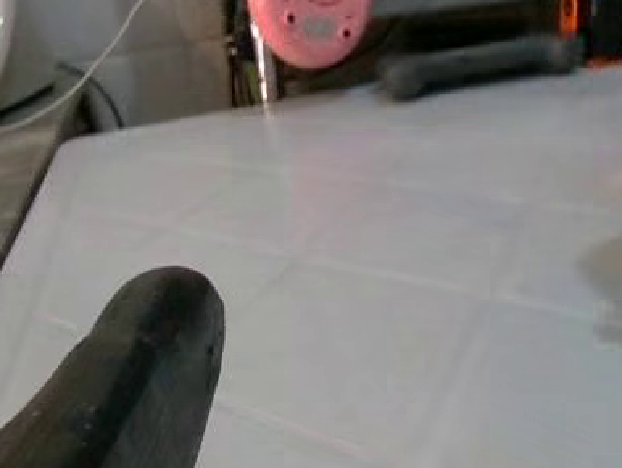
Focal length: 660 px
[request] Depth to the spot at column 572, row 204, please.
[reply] 364 mm
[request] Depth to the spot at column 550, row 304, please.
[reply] 276 mm
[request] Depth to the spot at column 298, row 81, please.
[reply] 724 mm
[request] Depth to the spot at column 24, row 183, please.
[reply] 559 mm
